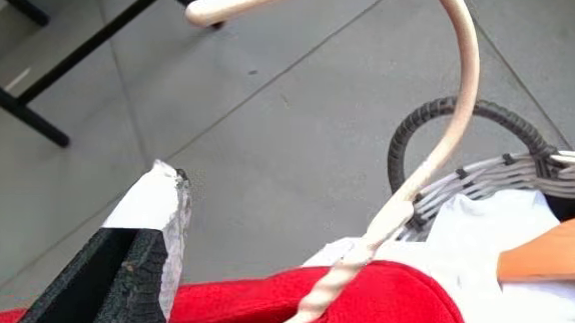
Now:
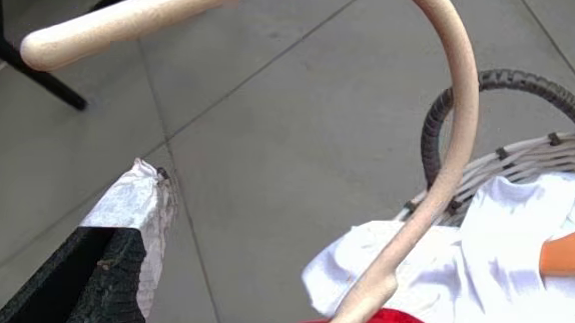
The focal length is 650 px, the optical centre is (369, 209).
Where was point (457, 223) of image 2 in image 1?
[423, 238]
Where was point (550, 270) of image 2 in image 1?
[506, 276]
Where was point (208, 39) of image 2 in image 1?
[189, 77]
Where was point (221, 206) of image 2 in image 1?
[203, 236]
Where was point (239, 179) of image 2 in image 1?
[220, 210]
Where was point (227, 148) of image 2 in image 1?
[208, 181]
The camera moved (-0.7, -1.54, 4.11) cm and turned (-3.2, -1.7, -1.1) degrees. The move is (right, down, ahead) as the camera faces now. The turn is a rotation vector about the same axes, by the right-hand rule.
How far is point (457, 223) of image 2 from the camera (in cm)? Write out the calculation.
Match in image 1: (423, 238)
Lens distortion: small
Corrected for the turn = (423, 238) rotated by (3.2, 1.7, 1.1) degrees = (442, 203)
Parallax in y = 203 − 223 = -20 px
Pixels from centre = 203 − 209 = -6 px
Depth = (focal length × move down − pixels from centre × move ahead) ÷ parallax = (650 × (-1.54) − (-6) × 4.11) ÷ (-20) = (-1001 − (-24.66)) ÷ (-20) = -976.34 ÷ (-20) = 48.8 cm
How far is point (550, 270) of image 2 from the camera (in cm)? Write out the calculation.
Match in image 1: (506, 276)
Lens distortion: small
Corrected for the turn = (506, 276) rotated by (3.2, 1.7, 1.1) degrees = (525, 243)
Parallax in y = 243 − 270 = -27 px
Pixels from centre = 243 − 209 = 34 px
Depth = (focal length × move down − pixels from centre × move ahead) ÷ parallax = (650 × (-1.54) − 34 × 4.11) ÷ (-27) = (-1001 − 139.74) ÷ (-27) = -1140.74 ÷ (-27) = 42.2 cm
